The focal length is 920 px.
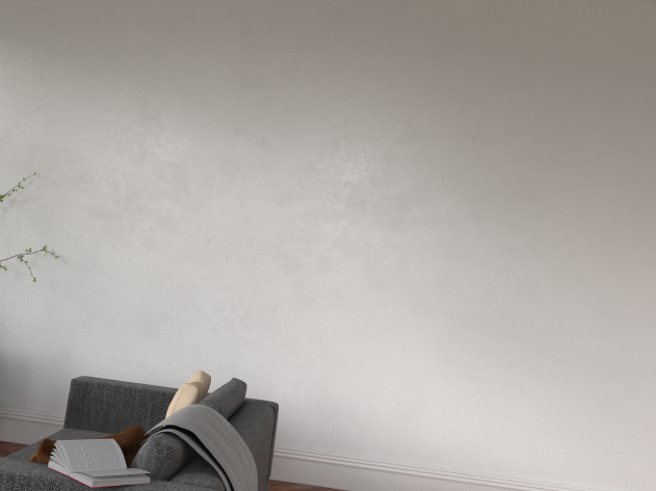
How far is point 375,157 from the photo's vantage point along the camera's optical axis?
21.5ft

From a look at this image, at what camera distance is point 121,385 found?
5419 millimetres

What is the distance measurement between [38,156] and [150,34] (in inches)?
47.4

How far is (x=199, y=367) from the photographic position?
6.50 m

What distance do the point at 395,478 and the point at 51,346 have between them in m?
2.60

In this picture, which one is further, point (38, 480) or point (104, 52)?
point (104, 52)

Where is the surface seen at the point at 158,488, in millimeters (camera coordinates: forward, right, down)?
(3003, -552, 791)

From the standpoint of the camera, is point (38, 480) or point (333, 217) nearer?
point (38, 480)

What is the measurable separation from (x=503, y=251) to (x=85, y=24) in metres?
3.44

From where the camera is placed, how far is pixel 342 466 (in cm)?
643

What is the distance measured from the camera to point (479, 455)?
6.42 m

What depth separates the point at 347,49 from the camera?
21.6 feet

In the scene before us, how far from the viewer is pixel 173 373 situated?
651cm

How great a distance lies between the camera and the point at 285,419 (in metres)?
6.47

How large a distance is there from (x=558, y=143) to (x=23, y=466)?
4.59m

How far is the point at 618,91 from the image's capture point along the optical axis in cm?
652

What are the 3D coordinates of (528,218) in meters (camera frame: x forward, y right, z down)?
(6.49, 1.39, -0.19)

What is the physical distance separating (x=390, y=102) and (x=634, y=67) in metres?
1.71

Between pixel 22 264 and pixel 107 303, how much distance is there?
69 centimetres

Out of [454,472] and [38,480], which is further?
[454,472]

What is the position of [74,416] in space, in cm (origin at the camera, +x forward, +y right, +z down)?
(541, -150, 101)
